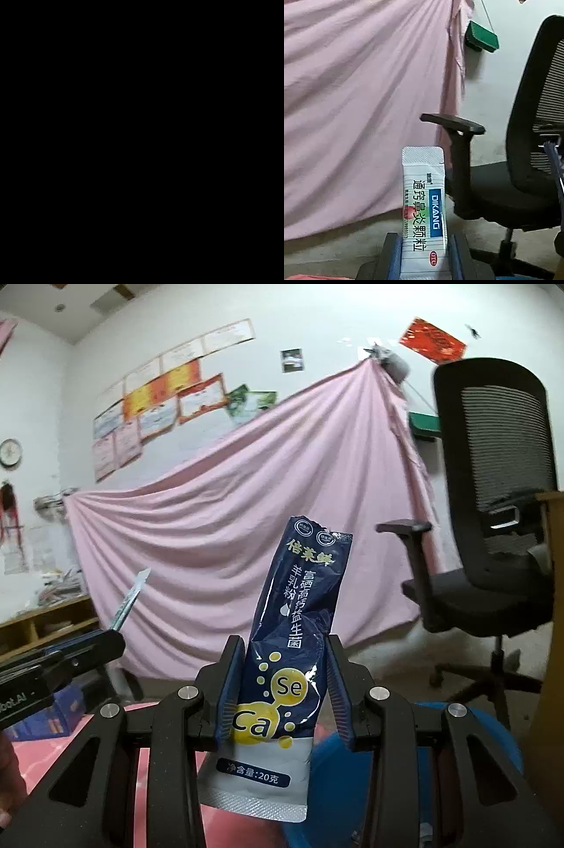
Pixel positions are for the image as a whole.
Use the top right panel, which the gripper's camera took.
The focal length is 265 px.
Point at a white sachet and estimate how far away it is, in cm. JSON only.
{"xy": [424, 215], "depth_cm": 11.7}
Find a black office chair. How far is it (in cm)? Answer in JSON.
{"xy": [538, 140], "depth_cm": 59.1}
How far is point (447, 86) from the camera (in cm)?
109.1
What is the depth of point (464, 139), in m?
0.660
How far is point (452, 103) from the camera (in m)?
1.078
